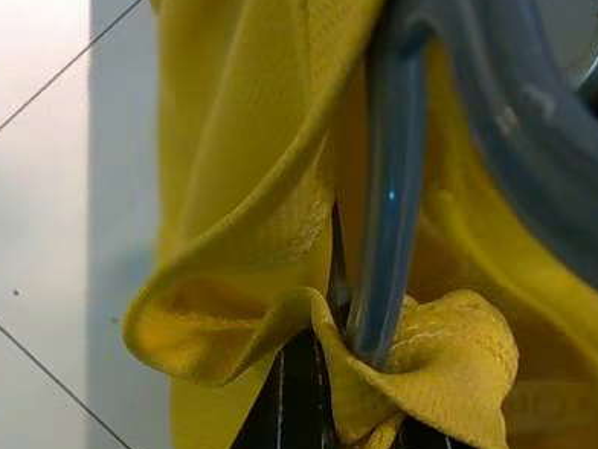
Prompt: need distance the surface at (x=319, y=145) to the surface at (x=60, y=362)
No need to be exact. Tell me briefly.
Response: About 31 inches.

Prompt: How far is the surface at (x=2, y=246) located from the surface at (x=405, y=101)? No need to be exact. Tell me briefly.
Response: About 33 inches apart.

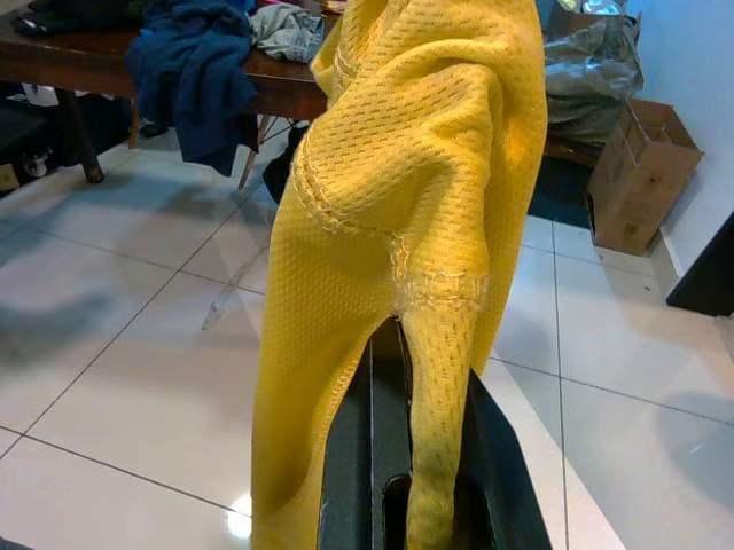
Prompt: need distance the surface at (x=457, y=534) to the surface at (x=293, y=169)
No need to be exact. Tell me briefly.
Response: About 3 inches.

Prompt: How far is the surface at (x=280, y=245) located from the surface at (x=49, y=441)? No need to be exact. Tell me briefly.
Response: About 43 inches apart.

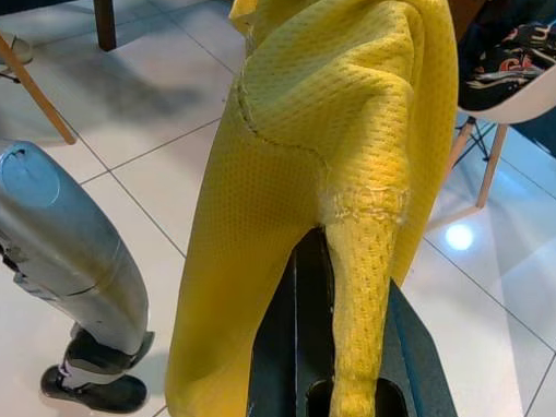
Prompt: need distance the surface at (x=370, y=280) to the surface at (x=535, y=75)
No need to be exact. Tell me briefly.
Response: About 38 inches.

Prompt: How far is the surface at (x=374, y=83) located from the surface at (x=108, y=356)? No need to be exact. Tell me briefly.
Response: About 22 inches apart.

